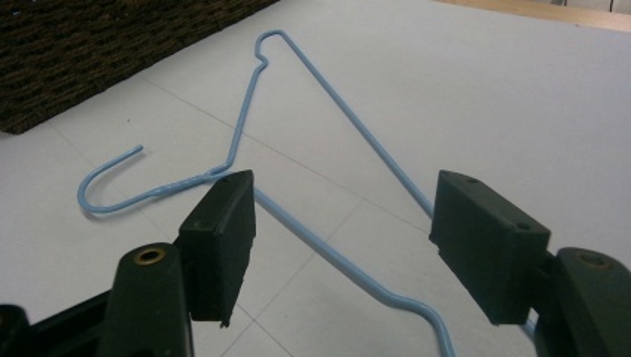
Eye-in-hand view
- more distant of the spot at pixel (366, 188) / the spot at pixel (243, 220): the spot at pixel (366, 188)
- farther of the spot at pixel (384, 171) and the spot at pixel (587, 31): the spot at pixel (587, 31)
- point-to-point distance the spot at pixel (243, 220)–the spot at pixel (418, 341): 10.6 cm
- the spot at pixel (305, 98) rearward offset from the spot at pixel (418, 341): 13.4 cm
